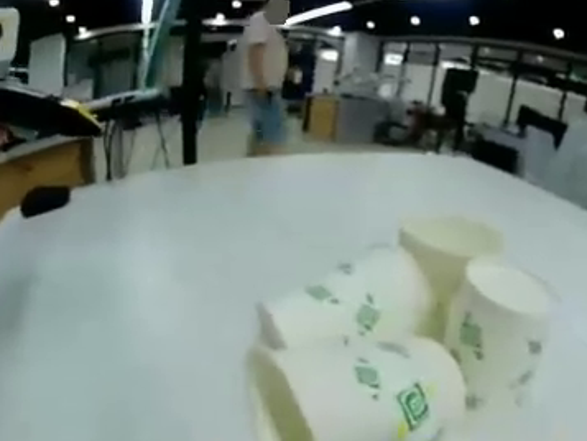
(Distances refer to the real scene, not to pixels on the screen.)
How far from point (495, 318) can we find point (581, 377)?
14.6cm

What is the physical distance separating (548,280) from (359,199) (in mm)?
279

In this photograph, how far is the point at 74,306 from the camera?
246 mm

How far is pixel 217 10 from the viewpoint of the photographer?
5806 mm

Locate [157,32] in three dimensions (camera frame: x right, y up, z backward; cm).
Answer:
(-25.0, 33.9, -51.7)

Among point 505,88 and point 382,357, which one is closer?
point 382,357

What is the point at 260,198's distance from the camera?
0.483 metres

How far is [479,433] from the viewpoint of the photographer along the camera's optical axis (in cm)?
14.3

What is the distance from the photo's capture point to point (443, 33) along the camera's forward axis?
5.156 metres

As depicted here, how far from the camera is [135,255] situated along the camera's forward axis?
1.071 feet

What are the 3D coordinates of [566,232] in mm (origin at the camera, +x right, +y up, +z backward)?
(463, 3, -469)

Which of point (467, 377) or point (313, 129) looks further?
point (313, 129)

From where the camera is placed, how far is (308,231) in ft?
1.260

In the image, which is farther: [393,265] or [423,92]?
[423,92]

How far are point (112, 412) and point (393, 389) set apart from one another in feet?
0.511

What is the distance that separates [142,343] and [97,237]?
212 mm

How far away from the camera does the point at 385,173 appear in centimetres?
66.4
